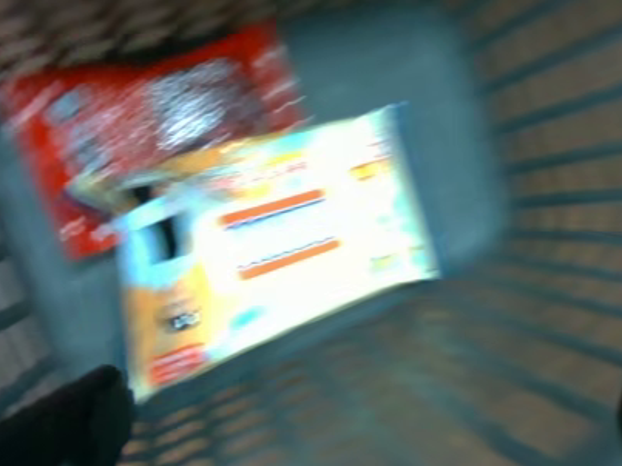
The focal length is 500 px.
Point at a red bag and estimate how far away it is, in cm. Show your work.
Position in the image: (102, 119)
Edges: (35, 175), (286, 61)
Size in the image = sqrt((286 - 35)^2 + (175 - 61)^2) = 276 px
Physical size ≈ 17.2 cm
Depth = focal length * physical size / size in the image = 500 * 17.2 / 276 = 31.2 cm
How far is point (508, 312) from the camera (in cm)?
31.5
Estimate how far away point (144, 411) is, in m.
0.319
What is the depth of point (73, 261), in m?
0.309
